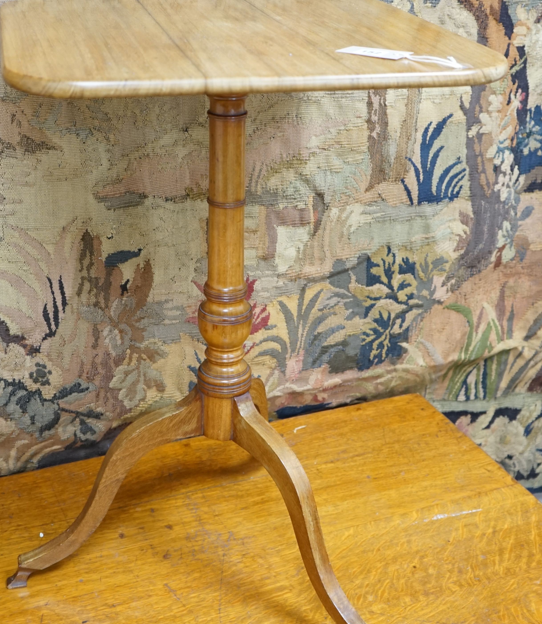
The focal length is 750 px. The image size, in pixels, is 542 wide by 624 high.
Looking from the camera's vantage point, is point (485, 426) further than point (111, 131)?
Yes

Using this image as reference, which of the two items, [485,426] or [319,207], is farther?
[485,426]

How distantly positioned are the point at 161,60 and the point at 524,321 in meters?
0.85

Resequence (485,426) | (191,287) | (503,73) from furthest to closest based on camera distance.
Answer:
(485,426), (191,287), (503,73)

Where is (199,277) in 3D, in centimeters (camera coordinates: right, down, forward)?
(-10, -5, 100)

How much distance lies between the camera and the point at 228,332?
31.4 inches

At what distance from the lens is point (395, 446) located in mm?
1069

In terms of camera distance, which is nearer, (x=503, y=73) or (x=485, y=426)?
(x=503, y=73)

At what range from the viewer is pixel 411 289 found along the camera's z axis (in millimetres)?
1127

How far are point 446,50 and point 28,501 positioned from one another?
2.37ft

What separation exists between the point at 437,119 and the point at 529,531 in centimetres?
55

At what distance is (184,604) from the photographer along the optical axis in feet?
2.63

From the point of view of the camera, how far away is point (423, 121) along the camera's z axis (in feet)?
3.34

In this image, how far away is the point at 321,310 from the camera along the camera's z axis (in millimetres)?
1085

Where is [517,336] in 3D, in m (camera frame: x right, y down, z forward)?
(0.40, 0.04, 1.23)

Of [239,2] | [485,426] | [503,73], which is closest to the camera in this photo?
[503,73]

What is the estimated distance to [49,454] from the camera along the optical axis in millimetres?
1021

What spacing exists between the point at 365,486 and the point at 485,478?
167 mm

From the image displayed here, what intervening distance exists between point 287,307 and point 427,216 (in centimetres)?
24

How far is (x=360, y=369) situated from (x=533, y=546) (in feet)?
1.20

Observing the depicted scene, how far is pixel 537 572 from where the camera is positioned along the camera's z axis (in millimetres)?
872

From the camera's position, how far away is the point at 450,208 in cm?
109

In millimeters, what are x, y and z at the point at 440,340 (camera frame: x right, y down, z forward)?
(267, 45, 1181)
